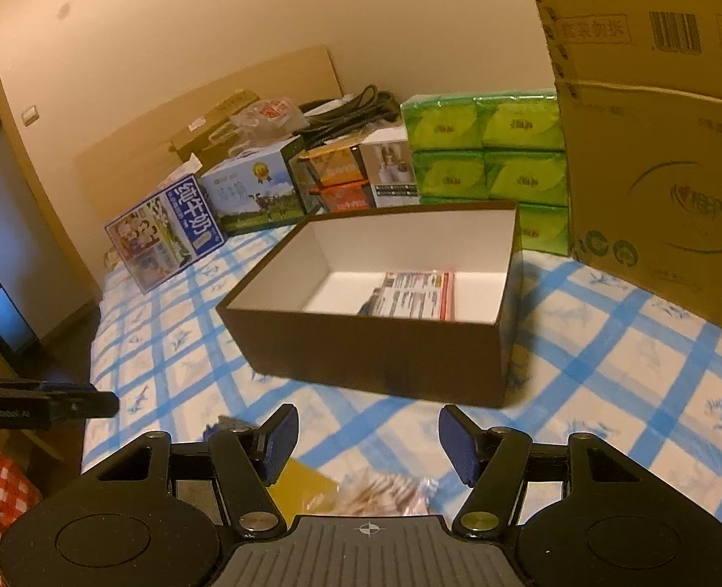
Question: What's the length of the vector from the point at <503, 497> to the point at <245, 504>?
a) 49 millimetres b) 30 millimetres
Answer: a)

Question: Where along the depth axis is the point at <245, 504>, counting from the camera?
a) 59 millimetres b) 35 millimetres c) 102 millimetres d) 20 millimetres
Answer: a)

Question: I want to know how far the point at <425, 43> is from the camera.
a) 1152 millimetres b) 1634 millimetres
Answer: a)

Question: what depth is the point at <159, 266> at
a) 1663 millimetres b) 917 millimetres c) 3017 millimetres
Answer: b)

Question: What is the Euclidean distance between the point at <159, 266> and the point at <402, 427>?
a) 414 millimetres b) 828 millimetres
Answer: b)

Question: Tell me the distance between the camera and the point at <634, 173>.
a) 537 millimetres b) 831 millimetres c) 347 millimetres d) 1287 millimetres
Answer: c)

Question: Camera-to-point at <402, 427> range?
a) 374 millimetres b) 139 millimetres c) 228 millimetres
Answer: a)

